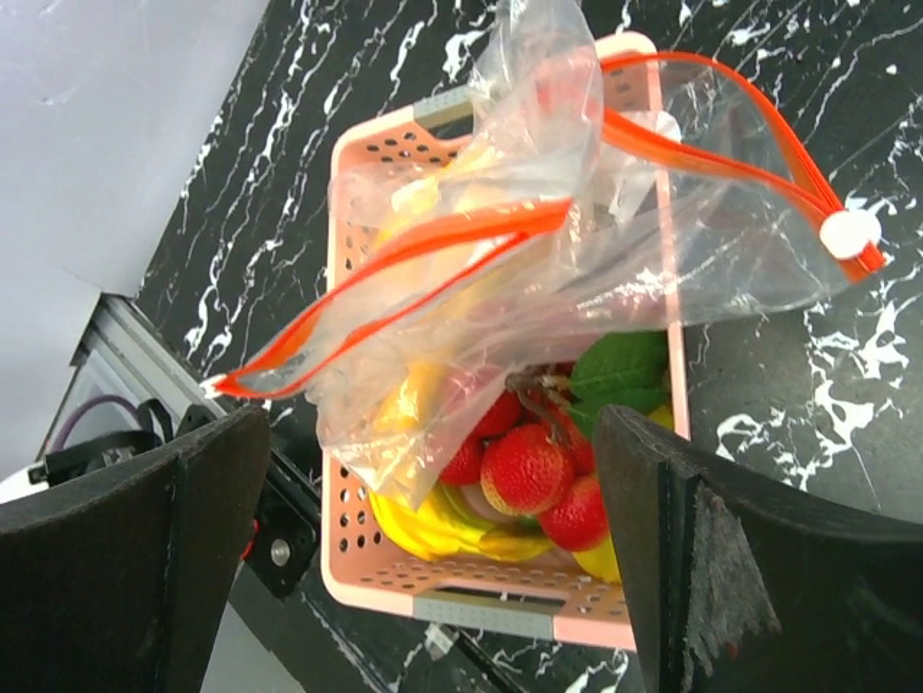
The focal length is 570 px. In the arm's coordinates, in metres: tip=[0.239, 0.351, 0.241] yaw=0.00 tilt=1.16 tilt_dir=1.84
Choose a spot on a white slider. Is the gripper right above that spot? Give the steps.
White slider: at (848, 234)
Where the gripper would land: (637, 443)
Gap right in the picture ≈ 0.106 m
Gap up in the picture ≈ 0.062 m
Picture right, in the arm's axes = (cos(yaw), sin(yaw)) = (cos(0.00), sin(0.00)) = (1.000, 0.000)
Picture up, in the arm's axes = (-sin(yaw), cos(yaw)) = (0.000, 1.000)
Move = gap right × picture right + gap up × picture up = 0.106 × (1.000, 0.000) + 0.062 × (0.000, 1.000) = (0.106, 0.062) m
New position = tip + move = (0.239, 0.351) + (0.106, 0.062) = (0.345, 0.413) m
Length of the move = √(0.106² + 0.062²) = 0.123 m
Lined up (within 0.02 m)? 0.123 ≥ 0.02, so no
